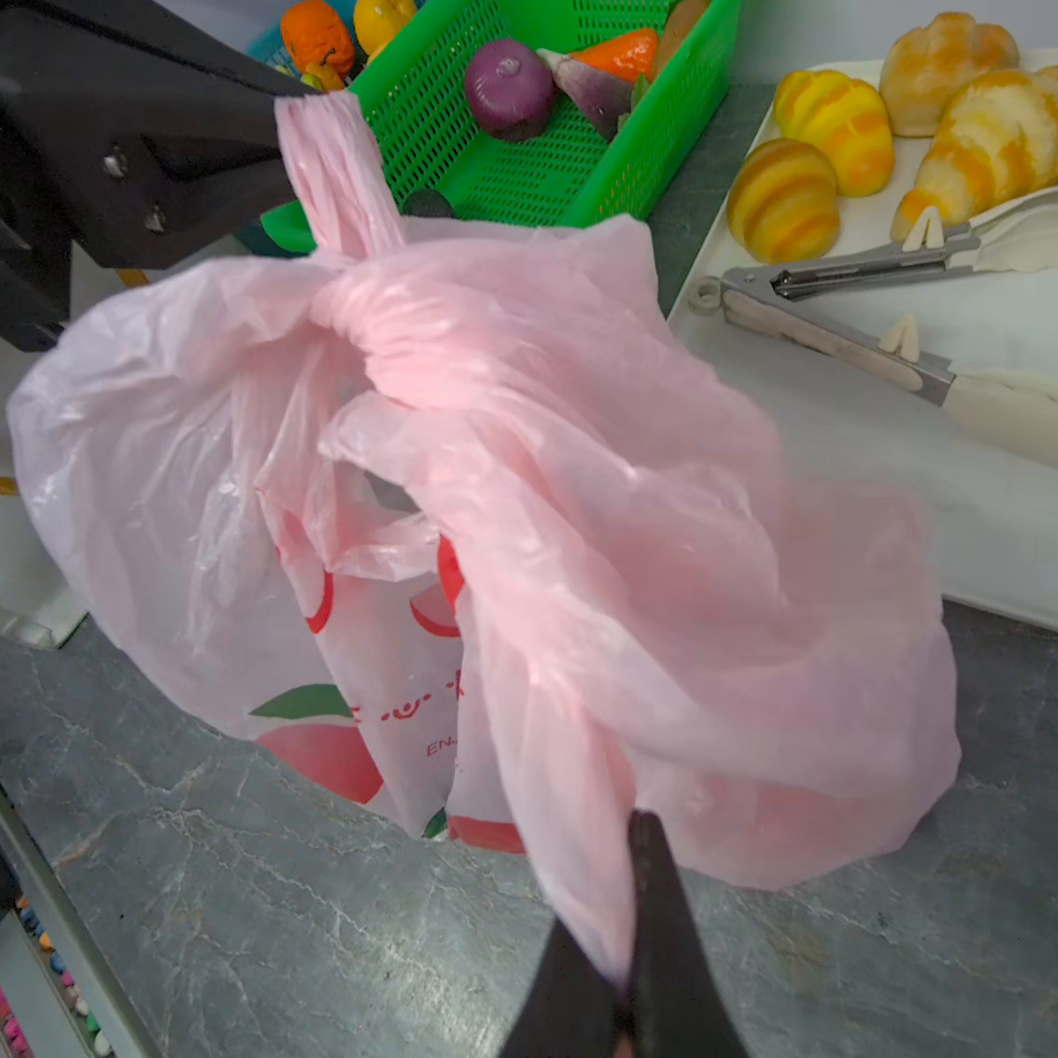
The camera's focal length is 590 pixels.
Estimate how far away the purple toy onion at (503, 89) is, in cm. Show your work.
True size ≈ 7.3 cm
Endpoints: (465, 82), (552, 99)
Size in pixels = sqrt((552 - 465)^2 + (99 - 82)^2) = 89 px
Distance = focal length * true size / size in pixels = 590 * 7.3 / 89 = 48.4 cm
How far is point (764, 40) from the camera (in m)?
0.499
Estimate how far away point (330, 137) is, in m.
0.156
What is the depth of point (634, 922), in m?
0.066
